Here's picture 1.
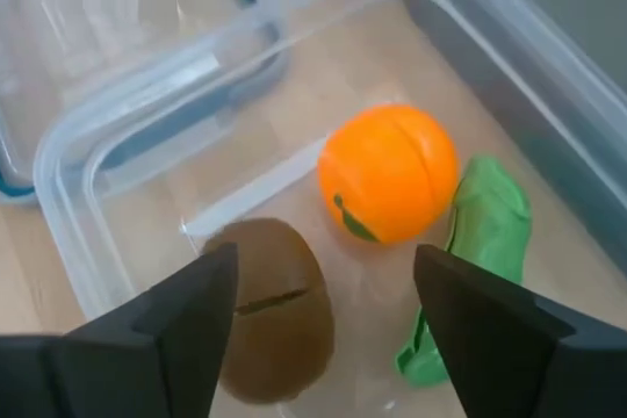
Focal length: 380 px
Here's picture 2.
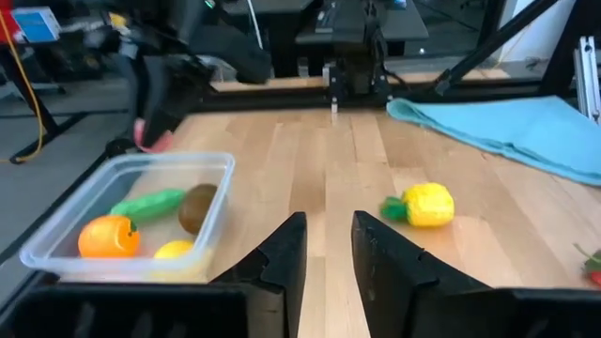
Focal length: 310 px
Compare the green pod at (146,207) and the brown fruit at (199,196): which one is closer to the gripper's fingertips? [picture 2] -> brown fruit
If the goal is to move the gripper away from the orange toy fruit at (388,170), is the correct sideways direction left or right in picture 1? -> left
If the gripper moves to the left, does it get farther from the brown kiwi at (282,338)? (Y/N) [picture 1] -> N
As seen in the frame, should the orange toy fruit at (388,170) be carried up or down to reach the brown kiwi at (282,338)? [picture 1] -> down
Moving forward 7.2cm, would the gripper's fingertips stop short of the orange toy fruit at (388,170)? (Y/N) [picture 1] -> N
